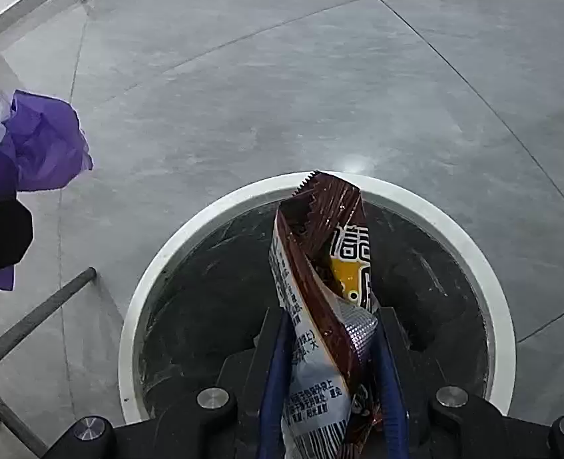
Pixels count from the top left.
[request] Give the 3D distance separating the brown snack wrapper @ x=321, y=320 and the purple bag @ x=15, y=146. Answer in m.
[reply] ~0.097 m.
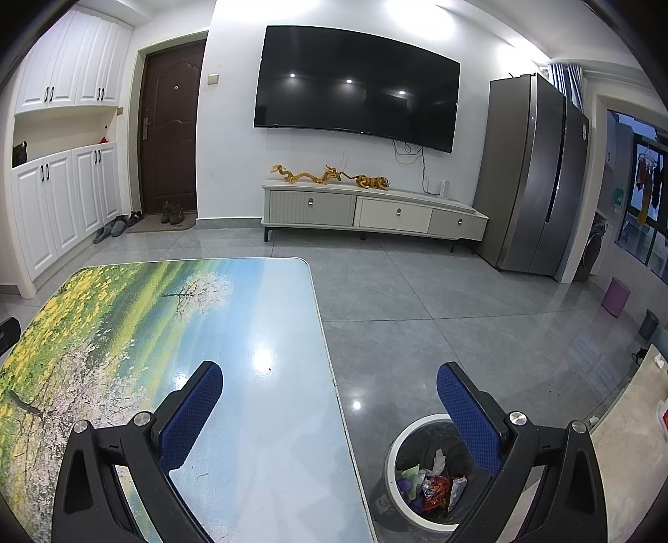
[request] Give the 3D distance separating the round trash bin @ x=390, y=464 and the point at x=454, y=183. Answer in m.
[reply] ~2.246 m.
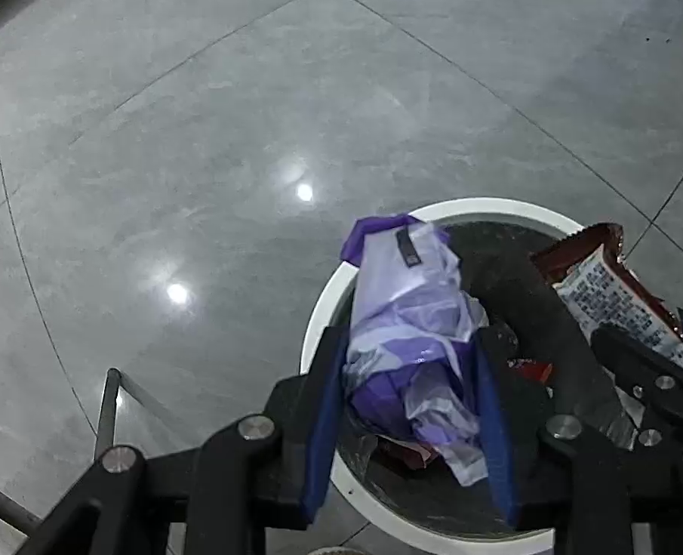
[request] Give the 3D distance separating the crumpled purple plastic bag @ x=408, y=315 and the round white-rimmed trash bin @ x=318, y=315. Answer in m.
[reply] ~0.196 m.
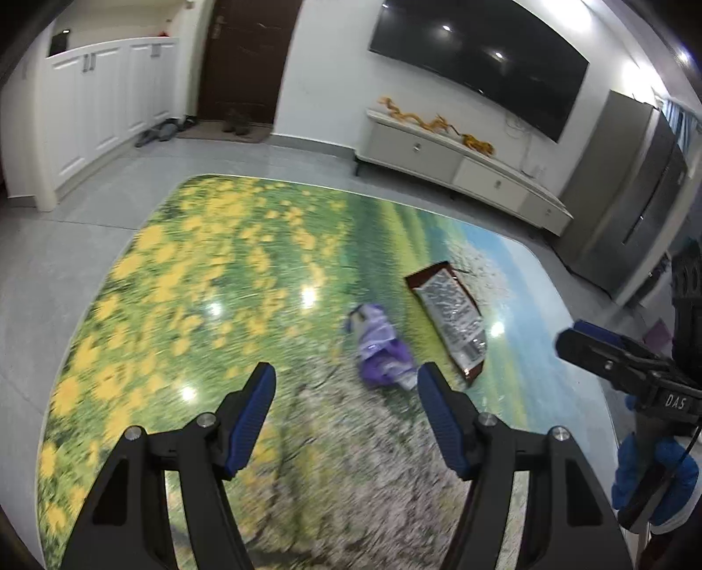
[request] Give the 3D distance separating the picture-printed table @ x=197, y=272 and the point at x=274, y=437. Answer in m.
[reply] ~0.148 m.
